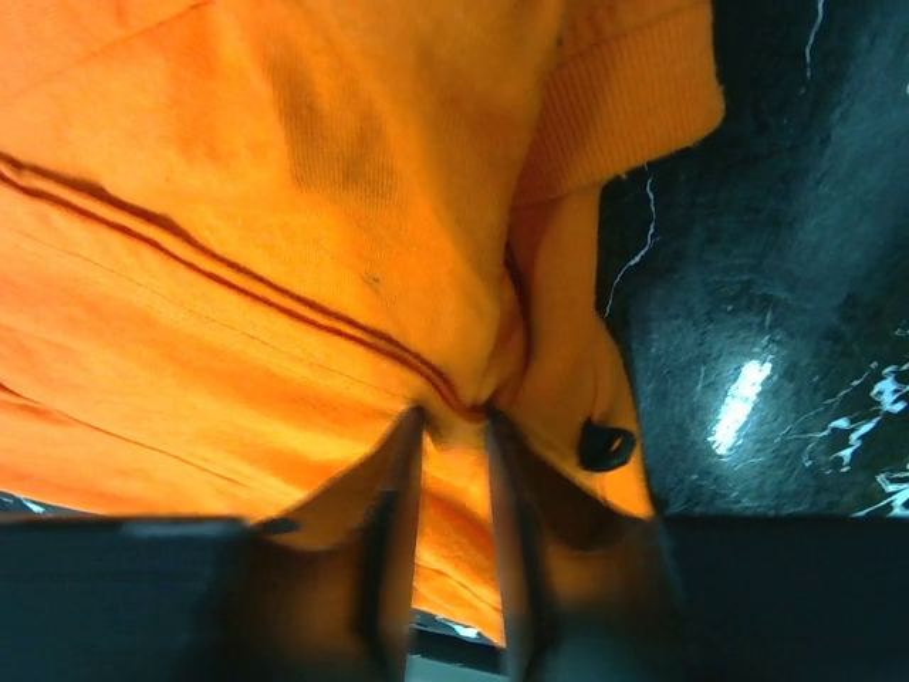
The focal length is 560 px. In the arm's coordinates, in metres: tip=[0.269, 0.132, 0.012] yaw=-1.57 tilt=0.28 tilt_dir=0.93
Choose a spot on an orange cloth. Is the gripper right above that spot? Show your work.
Orange cloth: at (266, 199)
Where the gripper would land: (453, 419)
Gap right in the image: about -0.033 m
Gap up in the image: about 0.065 m
Image right, in the arm's axes = (cos(yaw), sin(yaw)) = (cos(-1.57), sin(-1.57)) = (0.001, -1.000)
Image up, in the arm's axes = (-sin(yaw), cos(yaw)) = (1.000, 0.001)
Move = gap right * image right + gap up * image up = -0.033 * (0.001, -1.000) + 0.065 * (1.000, 0.001) = (0.065, 0.033) m
Goal = tip + move = (0.269, 0.132) + (0.065, 0.033) = (0.334, 0.165) m
Distance to move = sqrt(0.065^2 + 0.033^2) = 0.073 m
Lined up (within 0.02 m)? 0.073 >= 0.02, so no
